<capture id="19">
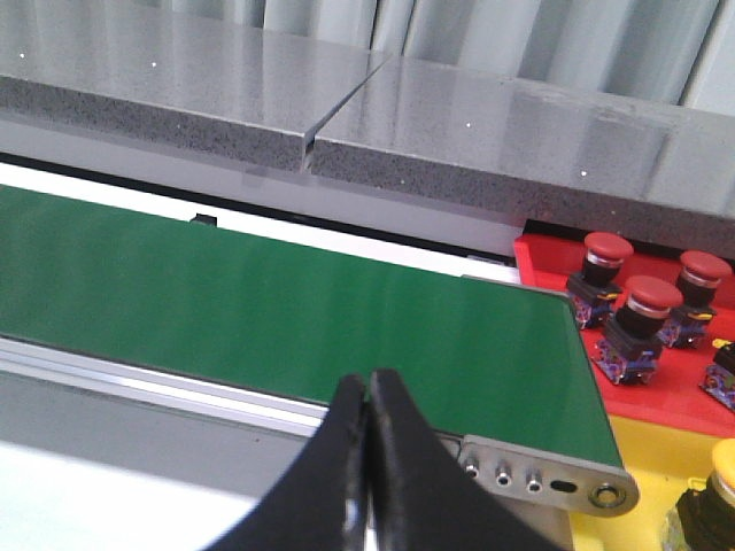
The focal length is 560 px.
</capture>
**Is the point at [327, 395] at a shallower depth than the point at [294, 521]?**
No

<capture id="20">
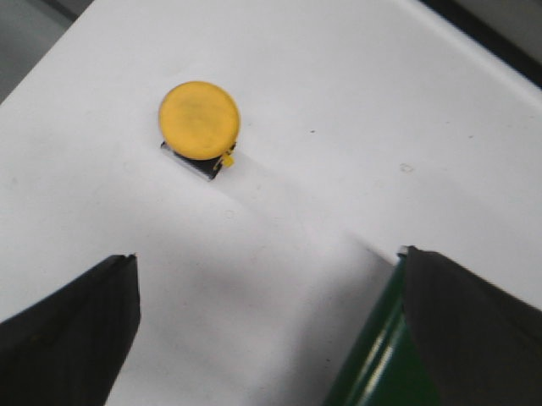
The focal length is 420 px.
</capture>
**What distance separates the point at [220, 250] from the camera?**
About 261 mm

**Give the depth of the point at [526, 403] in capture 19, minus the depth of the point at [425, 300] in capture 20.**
180 mm

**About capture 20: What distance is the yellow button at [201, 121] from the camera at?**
About 194 mm

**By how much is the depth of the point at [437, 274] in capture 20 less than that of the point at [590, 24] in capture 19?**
959 mm

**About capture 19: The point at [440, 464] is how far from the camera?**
About 79 mm

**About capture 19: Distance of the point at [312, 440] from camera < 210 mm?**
Yes

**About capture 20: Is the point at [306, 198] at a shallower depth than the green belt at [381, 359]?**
No

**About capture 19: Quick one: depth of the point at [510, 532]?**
About 63 mm

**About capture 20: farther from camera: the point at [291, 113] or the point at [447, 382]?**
The point at [291, 113]

